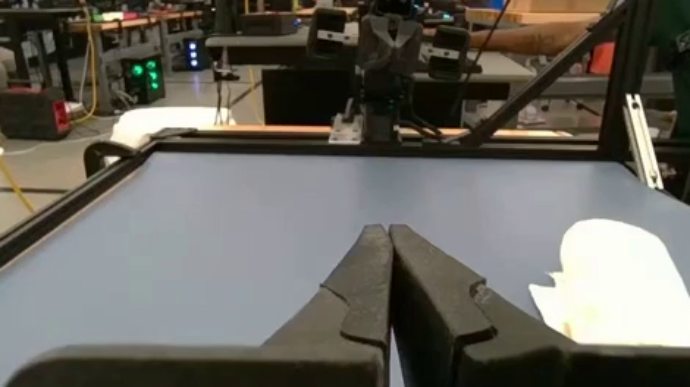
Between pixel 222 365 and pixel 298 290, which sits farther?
pixel 298 290

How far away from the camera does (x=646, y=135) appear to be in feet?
2.254

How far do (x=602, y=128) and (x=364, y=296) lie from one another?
2.620 ft

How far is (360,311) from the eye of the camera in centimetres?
6.7

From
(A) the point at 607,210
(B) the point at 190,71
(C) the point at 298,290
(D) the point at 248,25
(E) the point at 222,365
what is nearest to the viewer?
(E) the point at 222,365

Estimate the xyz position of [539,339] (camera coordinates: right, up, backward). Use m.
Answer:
(0.024, -0.018, -0.060)

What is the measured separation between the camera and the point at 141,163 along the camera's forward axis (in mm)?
774

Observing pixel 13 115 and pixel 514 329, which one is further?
pixel 13 115

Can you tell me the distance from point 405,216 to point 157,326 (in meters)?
0.308

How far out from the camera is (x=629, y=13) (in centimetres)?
69.2

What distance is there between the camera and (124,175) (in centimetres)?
72.5

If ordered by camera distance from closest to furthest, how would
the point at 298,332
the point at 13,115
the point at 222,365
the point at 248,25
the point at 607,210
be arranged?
the point at 222,365 → the point at 298,332 → the point at 607,210 → the point at 248,25 → the point at 13,115

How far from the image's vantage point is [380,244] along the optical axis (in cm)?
9.4

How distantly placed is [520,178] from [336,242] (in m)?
0.328

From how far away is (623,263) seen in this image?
1.214ft

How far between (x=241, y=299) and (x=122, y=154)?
434 millimetres

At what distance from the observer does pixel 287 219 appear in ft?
1.919

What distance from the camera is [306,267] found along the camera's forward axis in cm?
47.9

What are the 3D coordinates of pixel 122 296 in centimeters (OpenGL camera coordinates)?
(-20.4, -9.4, -43.7)

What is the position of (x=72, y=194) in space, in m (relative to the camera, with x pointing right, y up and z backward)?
(-0.358, -0.001, -0.621)

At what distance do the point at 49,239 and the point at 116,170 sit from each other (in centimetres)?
19.0

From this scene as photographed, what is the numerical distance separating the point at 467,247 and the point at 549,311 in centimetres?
12.4

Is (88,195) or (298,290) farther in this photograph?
(88,195)
